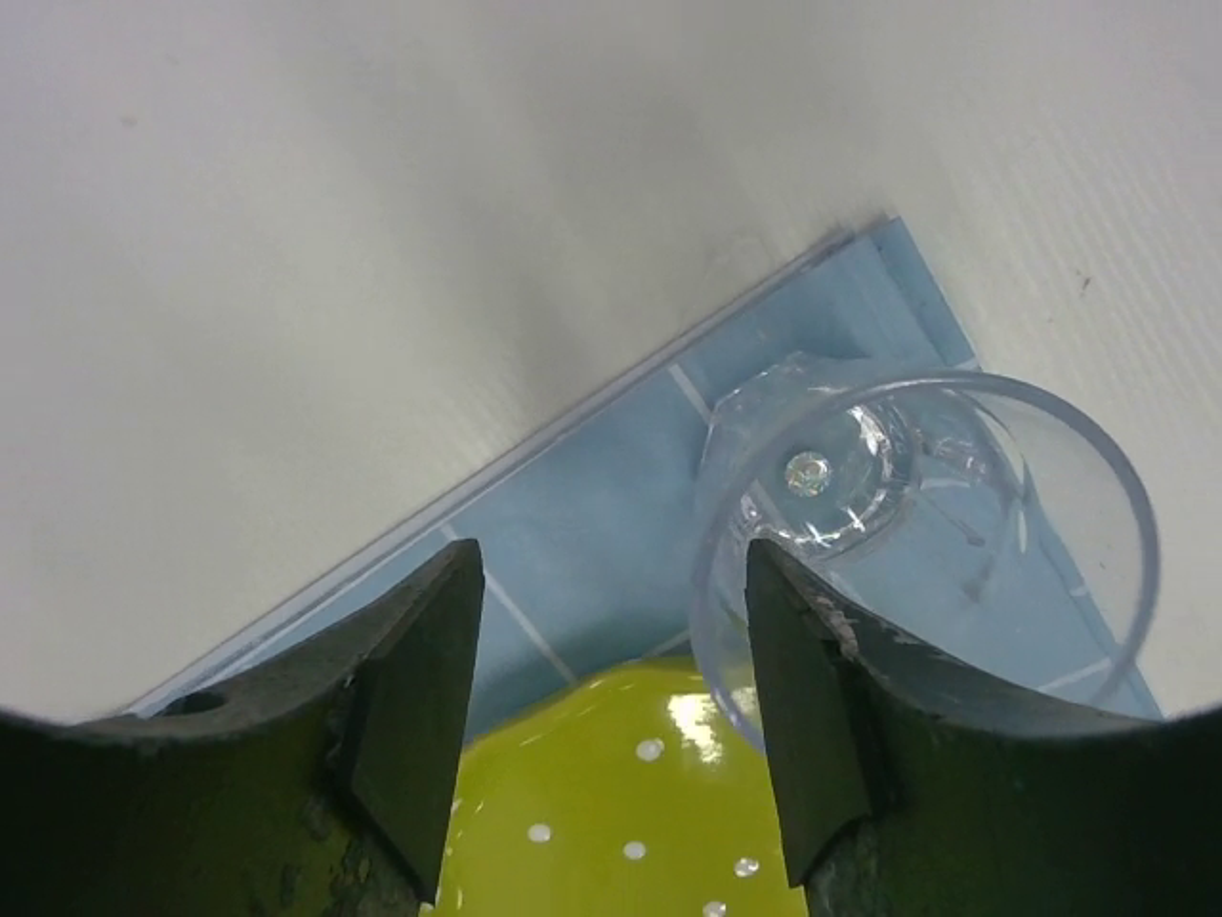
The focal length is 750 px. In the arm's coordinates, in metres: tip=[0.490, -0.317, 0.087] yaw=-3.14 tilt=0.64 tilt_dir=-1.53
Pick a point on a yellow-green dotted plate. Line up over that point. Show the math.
Yellow-green dotted plate: pixel (617, 803)
Going straight down, the gripper lands at: (619, 466)
Gap right in the picture ≈ -0.001 m
Gap up in the picture ≈ -0.110 m
Picture right, in the arm's axes = (cos(yaw), sin(yaw)) = (cos(-3.14), sin(-3.14)) = (-1.000, -0.002)
Picture up, in the arm's axes = (-sin(yaw), cos(yaw)) = (0.002, -1.000)
Move = gap right × picture right + gap up × picture up = -0.001 × (-1.000, -0.002) + (-0.110) × (0.002, -1.000) = (0.001, 0.110) m
Target = tip + move = (0.490, -0.317) + (0.001, 0.110) = (0.491, -0.207) m
Distance to move = √(0.001² + 0.110²) = 0.110 m
Lined up to begin with (within 0.02 m)? 0.110 ≥ 0.02, so no
